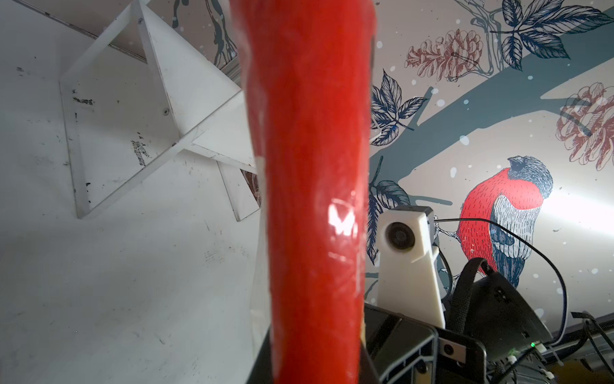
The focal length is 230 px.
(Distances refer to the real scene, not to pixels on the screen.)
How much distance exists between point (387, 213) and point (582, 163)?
0.652 metres

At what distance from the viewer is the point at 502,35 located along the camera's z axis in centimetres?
52.1

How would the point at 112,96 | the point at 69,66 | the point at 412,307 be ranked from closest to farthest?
the point at 412,307 → the point at 69,66 → the point at 112,96

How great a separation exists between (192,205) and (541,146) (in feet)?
2.525

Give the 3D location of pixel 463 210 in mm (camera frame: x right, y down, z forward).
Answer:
(397, 44, 580)

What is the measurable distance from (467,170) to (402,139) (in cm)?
17.0

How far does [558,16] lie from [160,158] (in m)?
0.810

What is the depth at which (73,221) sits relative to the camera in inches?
10.38

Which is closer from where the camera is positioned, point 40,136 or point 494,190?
point 40,136

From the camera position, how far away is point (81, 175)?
293 millimetres

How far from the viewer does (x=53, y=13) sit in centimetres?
38.2

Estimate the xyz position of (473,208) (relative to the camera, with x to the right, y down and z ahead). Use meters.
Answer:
(0.419, 0.039, 0.574)

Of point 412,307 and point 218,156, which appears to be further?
point 218,156

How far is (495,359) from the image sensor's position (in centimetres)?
19.4

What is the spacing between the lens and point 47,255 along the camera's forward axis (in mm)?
233

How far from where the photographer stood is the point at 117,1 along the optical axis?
0.422m

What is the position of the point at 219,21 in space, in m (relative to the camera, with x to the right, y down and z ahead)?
(-0.212, -0.388, 0.563)

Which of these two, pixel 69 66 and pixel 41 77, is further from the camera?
pixel 69 66

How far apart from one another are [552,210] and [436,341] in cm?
62.6

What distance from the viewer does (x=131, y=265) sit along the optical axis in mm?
295

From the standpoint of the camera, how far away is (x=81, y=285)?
24.4cm

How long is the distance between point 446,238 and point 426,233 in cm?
52.3

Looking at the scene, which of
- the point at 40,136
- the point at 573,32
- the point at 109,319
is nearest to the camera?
the point at 109,319
